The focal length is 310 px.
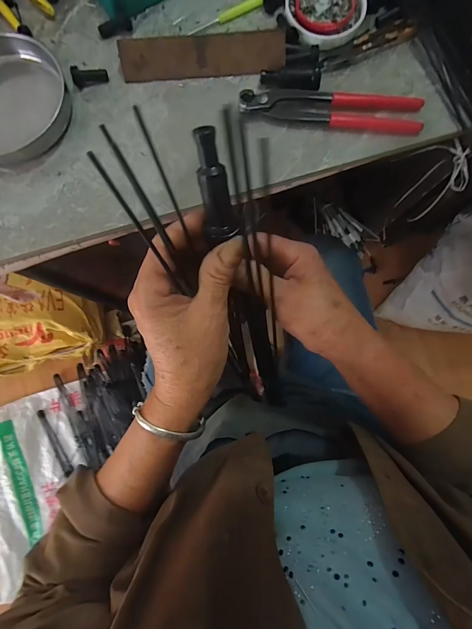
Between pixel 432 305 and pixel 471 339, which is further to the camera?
pixel 471 339

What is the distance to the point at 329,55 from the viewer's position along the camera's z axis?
14.03 inches

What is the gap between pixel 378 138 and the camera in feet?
1.133

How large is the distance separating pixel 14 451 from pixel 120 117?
1176 millimetres

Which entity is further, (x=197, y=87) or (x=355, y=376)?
(x=197, y=87)

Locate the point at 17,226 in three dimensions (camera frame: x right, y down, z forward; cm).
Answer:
(-23.9, -9.6, 33.6)

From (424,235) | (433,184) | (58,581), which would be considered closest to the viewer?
(58,581)

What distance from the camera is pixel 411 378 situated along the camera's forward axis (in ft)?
0.792

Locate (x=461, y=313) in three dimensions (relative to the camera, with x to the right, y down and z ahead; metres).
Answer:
(0.658, -0.002, 0.898)

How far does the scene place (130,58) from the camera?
1.117ft

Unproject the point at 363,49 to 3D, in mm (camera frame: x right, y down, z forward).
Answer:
(145, -301, 349)

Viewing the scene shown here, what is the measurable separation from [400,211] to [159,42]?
76.7cm

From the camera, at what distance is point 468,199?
0.917 m

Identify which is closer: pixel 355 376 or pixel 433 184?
pixel 355 376

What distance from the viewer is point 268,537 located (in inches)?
7.87

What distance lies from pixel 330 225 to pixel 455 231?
1.238 feet

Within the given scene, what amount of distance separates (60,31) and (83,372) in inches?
36.42

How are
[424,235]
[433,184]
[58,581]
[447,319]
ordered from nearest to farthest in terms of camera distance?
[58,581]
[433,184]
[447,319]
[424,235]

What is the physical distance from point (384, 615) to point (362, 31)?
1.757 ft

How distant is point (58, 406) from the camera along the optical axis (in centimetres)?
108.9

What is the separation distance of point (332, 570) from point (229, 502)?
0.071 metres

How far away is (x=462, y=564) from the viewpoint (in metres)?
0.161

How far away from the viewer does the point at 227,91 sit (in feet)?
1.158
